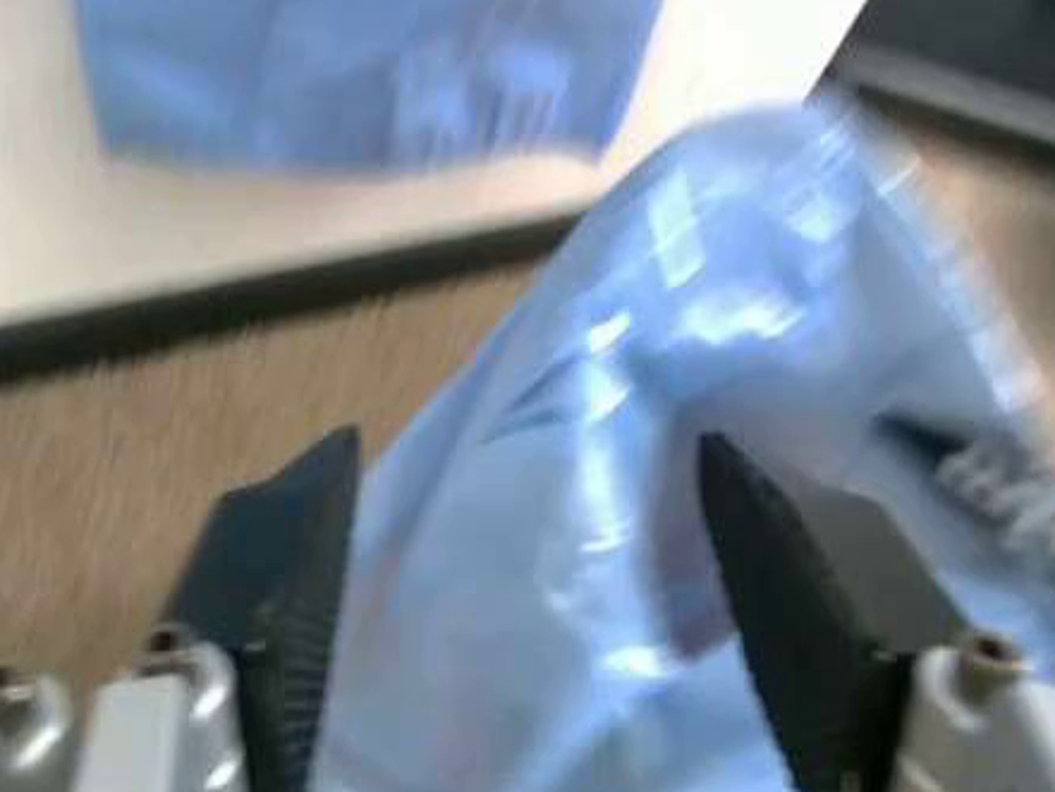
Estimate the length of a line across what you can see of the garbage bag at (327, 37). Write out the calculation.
Real size ≈ 33.5 cm
Edge pixels: (82, 37), (647, 37)
Size in the image = 647 - 82 = 565 px
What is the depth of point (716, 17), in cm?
62.5
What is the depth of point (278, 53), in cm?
42.3
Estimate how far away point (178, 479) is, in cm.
56.0
